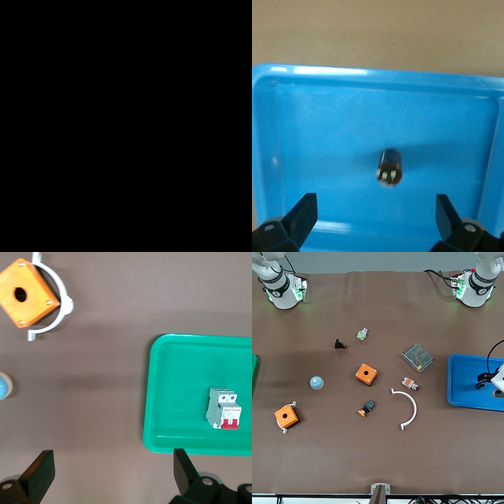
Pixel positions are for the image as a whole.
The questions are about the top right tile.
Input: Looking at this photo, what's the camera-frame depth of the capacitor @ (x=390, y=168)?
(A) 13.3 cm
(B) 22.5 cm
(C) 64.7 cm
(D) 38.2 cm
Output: B
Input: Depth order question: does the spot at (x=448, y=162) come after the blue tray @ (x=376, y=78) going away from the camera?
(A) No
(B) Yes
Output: B
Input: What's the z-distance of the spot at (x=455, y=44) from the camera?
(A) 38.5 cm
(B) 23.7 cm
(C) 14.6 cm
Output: B
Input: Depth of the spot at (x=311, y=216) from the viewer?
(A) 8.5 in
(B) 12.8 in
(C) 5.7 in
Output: C
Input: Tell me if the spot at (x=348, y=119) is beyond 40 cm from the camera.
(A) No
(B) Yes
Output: A
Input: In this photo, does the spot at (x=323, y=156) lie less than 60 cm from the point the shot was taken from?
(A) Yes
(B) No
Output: A
